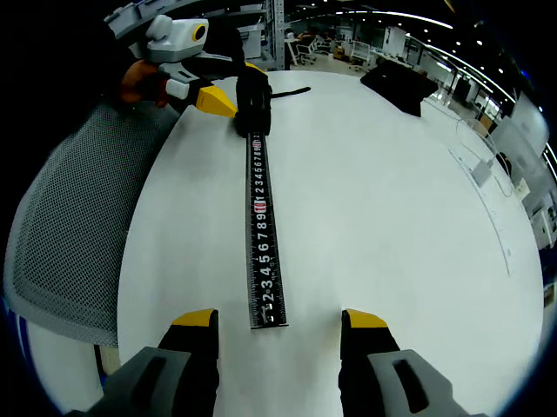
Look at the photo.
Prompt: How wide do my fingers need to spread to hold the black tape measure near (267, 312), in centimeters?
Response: 2.4 cm

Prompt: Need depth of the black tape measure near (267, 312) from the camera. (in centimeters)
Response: 11.8 cm

